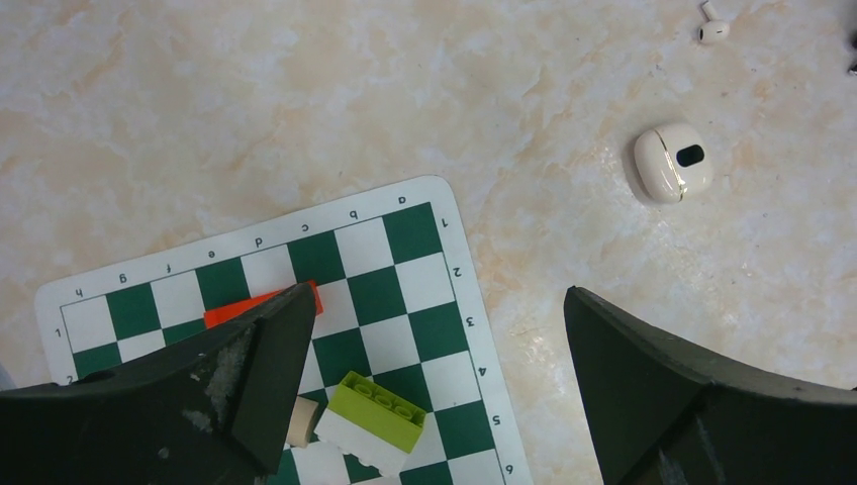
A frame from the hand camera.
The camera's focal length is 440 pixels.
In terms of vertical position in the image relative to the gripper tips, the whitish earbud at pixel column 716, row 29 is further up.
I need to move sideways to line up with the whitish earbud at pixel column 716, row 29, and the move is 19.5 cm right.
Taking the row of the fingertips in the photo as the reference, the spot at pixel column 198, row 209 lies above it.
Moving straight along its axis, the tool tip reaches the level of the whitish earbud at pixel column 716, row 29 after 22.6 cm.
